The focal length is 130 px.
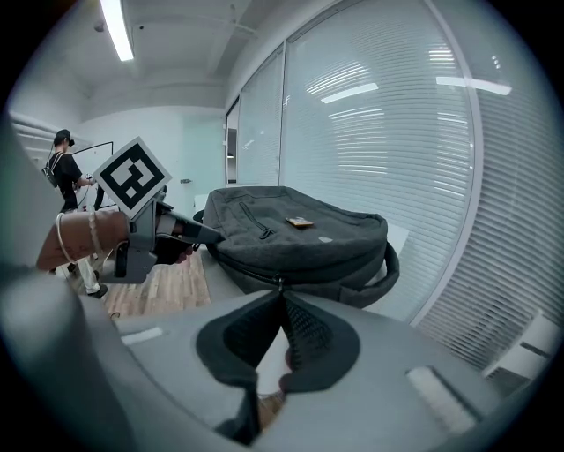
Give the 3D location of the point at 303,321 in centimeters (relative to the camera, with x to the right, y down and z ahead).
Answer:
(1.2, 5.8, 7.0)

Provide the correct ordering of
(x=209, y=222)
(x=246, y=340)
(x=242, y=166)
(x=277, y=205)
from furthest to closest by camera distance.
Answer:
1. (x=242, y=166)
2. (x=277, y=205)
3. (x=209, y=222)
4. (x=246, y=340)

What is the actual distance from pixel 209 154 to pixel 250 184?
1.625 meters

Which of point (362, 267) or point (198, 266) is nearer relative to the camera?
point (362, 267)

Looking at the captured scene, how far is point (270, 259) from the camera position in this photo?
0.397 ft

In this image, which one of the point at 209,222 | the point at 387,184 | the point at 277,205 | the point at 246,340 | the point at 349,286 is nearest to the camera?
the point at 246,340

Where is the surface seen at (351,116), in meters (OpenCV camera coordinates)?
(0.331, -0.530, 0.500)

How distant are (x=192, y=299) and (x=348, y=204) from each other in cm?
145.1

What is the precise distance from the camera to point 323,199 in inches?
29.14

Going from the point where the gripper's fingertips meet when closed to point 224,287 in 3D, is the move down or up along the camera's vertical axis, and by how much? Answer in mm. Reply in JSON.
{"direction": "down", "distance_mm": 25}

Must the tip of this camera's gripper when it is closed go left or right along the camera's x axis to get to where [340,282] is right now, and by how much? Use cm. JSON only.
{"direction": "right", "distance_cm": 6.4}

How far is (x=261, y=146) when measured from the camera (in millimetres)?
1204

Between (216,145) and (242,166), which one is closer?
(242,166)

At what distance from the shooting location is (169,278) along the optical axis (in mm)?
1164

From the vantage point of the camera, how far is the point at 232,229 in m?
0.235

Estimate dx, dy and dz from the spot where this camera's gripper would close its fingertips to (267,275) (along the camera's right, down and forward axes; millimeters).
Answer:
(-9, -2, 24)

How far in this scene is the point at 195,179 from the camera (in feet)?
7.495

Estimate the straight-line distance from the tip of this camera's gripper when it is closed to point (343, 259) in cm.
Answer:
7.1

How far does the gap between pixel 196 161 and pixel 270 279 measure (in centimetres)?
297.2

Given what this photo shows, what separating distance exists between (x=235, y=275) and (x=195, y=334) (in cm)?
11.1

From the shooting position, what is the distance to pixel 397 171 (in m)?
0.411

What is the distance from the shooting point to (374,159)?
18.76 inches

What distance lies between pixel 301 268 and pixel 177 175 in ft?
9.798

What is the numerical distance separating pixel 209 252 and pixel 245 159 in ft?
5.510

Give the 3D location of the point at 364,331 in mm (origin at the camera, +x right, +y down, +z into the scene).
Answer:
(36, 47, 45)

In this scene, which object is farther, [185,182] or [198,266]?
[185,182]

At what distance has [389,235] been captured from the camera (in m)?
0.350
